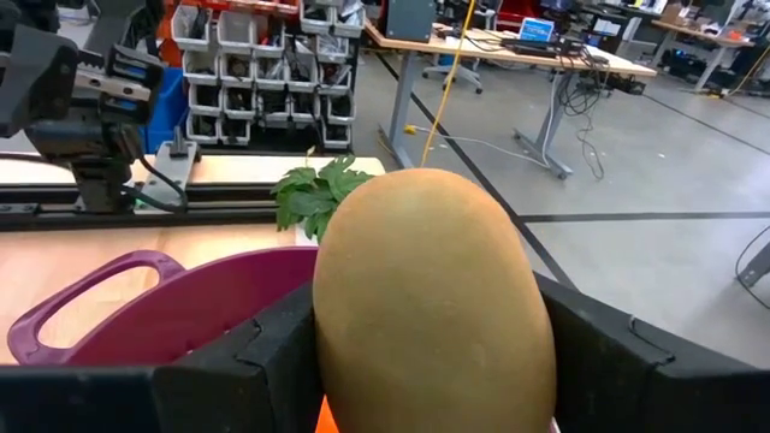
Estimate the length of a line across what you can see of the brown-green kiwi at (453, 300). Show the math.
True span: about 4.8 cm
Edge pixels: (313, 300), (543, 300)
Apparent span = 543 - 313 = 230 px
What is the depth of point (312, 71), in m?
2.000
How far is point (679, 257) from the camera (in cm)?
217.4
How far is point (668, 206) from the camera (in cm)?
265.3
